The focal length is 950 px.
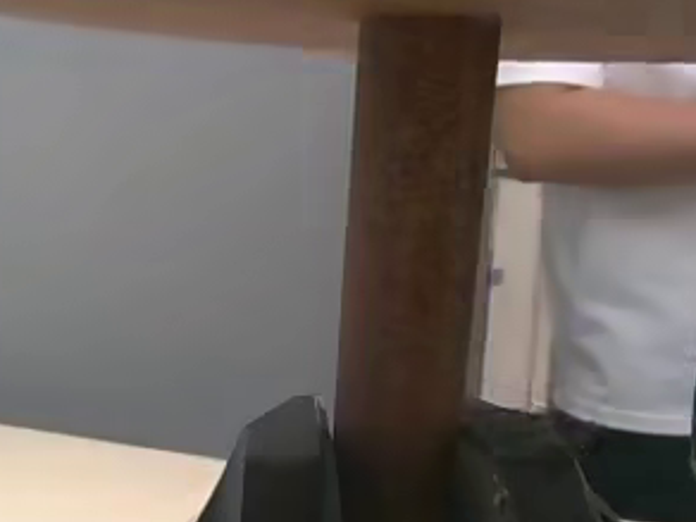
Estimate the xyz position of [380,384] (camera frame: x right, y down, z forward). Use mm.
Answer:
(3, 11, 84)

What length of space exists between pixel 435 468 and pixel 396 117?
0.103 feet

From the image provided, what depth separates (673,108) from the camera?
843 millimetres

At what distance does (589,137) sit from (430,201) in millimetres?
806

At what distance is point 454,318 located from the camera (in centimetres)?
8.3

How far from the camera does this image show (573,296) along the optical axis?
0.907m

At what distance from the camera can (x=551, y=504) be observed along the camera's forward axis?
0.239 feet

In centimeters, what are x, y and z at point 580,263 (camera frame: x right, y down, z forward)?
(21.8, 0.4, 90.1)

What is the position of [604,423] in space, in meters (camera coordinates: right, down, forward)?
(0.244, 0.157, 0.901)

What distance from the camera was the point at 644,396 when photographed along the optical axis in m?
0.888

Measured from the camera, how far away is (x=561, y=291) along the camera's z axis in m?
0.916

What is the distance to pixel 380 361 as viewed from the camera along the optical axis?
0.084 meters

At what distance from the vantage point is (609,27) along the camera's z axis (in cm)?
8.5

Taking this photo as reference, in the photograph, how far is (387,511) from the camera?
85 mm
